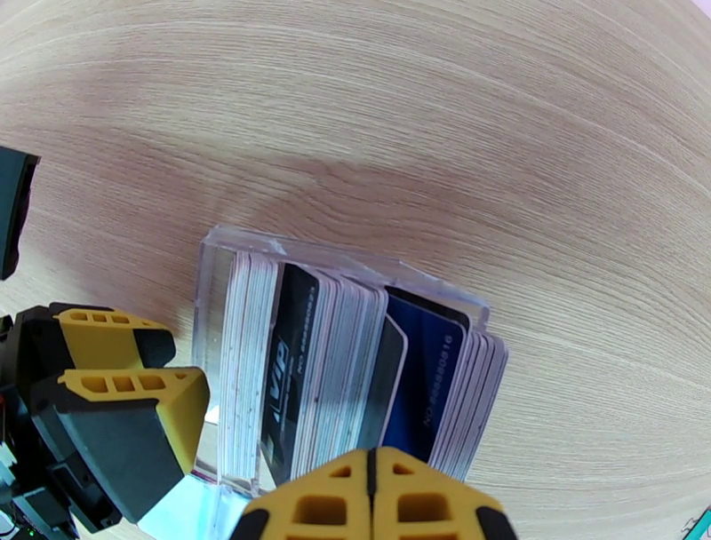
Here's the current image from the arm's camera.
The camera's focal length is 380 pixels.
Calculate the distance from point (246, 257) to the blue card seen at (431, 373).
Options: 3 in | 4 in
3 in

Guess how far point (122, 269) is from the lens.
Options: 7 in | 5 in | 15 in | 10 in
7 in

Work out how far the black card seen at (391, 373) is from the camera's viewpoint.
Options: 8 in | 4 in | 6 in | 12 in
4 in

